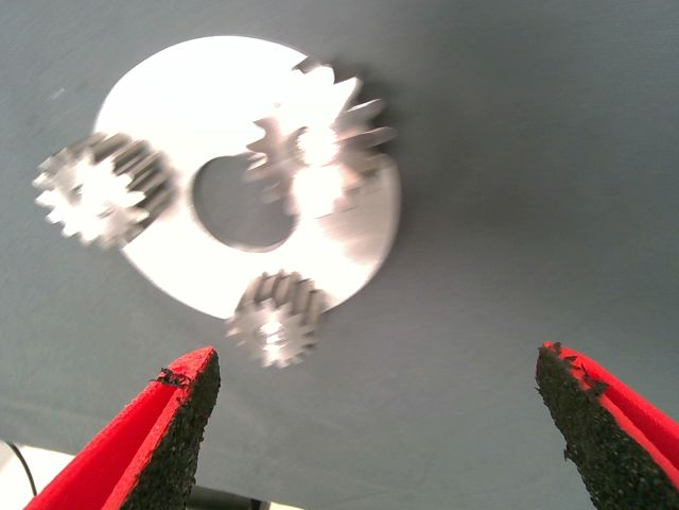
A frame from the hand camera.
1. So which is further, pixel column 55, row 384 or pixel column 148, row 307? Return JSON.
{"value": "pixel column 55, row 384"}
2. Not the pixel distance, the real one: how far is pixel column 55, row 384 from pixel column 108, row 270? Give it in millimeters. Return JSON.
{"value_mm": 105}
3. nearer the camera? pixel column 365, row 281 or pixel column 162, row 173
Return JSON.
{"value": "pixel column 162, row 173"}
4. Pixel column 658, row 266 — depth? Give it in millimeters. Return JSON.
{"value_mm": 192}
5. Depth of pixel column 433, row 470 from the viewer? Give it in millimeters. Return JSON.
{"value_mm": 291}
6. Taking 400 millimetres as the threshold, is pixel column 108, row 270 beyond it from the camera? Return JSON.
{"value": false}
